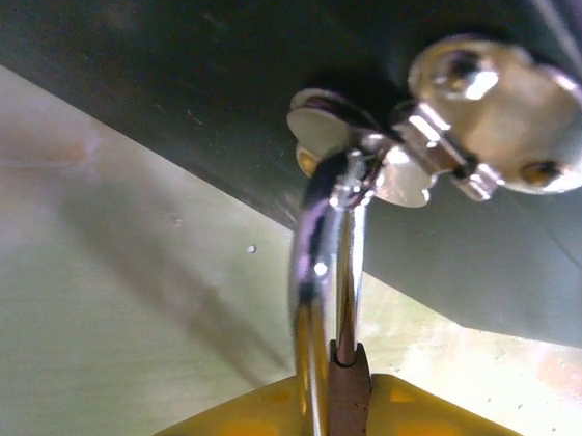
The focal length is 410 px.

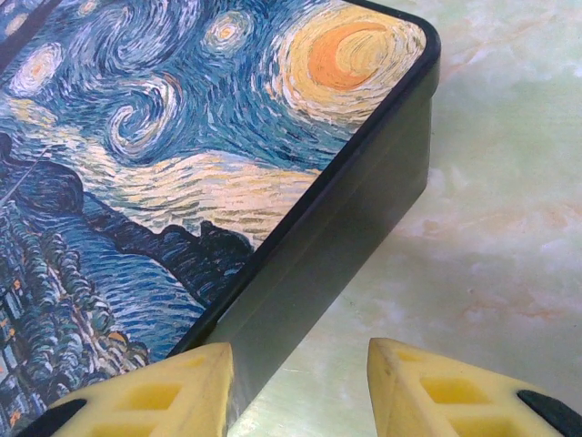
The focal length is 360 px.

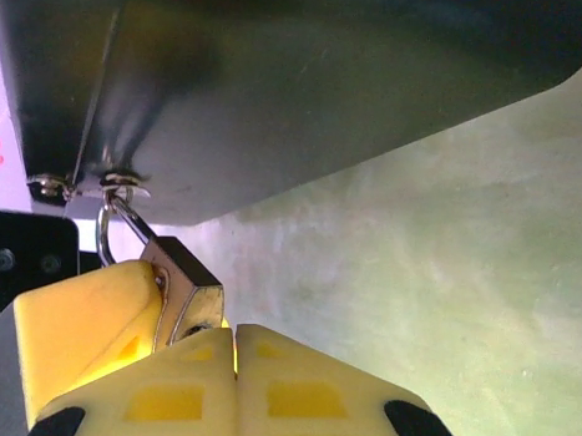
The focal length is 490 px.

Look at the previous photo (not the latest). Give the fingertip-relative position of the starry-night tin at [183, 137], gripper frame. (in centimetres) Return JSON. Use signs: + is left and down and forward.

{"left_cm": 3.9, "down_cm": -4.7, "forward_cm": 5.0}

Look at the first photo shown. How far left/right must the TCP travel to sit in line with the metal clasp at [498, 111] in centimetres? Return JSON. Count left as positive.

{"left_cm": -1.7}

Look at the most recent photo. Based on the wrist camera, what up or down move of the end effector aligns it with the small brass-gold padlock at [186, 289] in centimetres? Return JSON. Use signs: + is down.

{"down_cm": -0.3}

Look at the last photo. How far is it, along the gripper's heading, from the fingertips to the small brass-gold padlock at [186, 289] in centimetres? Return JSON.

{"answer_cm": 1.5}

